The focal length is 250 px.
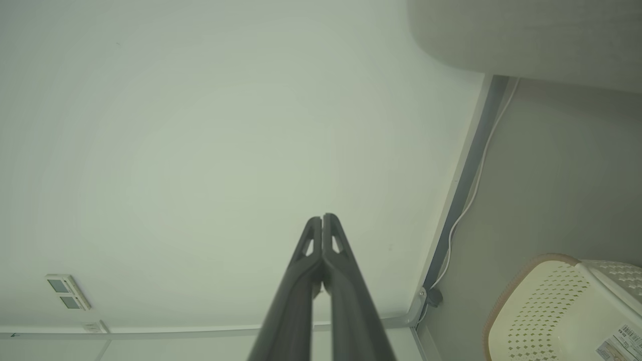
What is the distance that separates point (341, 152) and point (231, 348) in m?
0.835

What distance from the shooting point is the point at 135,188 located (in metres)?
0.658

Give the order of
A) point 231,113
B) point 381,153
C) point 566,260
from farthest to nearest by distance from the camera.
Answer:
point 381,153 → point 231,113 → point 566,260

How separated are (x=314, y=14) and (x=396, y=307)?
1.065 meters

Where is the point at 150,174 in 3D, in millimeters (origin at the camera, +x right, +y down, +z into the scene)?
(-452, -65, 645)

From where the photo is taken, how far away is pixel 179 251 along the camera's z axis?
0.781 m

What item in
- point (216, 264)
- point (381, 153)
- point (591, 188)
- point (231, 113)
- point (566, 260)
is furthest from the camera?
point (216, 264)

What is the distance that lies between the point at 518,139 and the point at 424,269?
55.0 cm

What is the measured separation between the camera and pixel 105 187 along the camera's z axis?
2.119 ft

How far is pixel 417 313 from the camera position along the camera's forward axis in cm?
97.4

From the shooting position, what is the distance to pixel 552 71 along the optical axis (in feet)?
0.669

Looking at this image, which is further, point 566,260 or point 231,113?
point 231,113

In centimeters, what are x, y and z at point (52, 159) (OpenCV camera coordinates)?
(-67.4, -10.0, 58.8)

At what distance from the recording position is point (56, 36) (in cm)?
46.6

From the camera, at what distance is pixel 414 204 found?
0.790 m

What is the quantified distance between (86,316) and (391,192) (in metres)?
1.204

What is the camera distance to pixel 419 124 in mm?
659

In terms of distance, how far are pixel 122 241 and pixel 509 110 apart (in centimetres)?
115.3

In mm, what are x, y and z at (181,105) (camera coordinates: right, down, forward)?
(-326, -221, 571)

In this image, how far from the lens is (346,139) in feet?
2.162

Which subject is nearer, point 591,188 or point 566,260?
point 566,260

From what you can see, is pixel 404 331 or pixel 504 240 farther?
pixel 404 331

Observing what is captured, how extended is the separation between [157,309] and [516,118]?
50.65 inches
